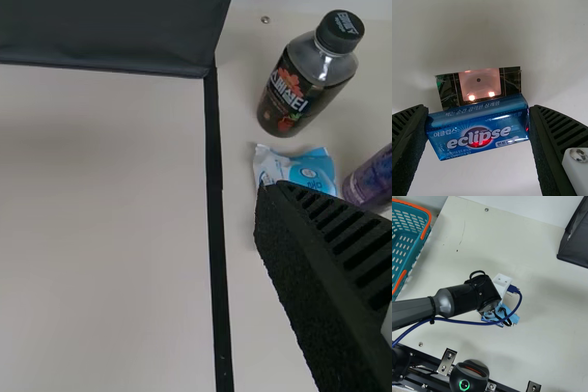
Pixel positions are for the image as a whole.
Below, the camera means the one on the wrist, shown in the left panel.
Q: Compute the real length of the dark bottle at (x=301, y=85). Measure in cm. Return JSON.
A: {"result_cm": 16.3}
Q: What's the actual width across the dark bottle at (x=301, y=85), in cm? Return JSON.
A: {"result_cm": 7.5}
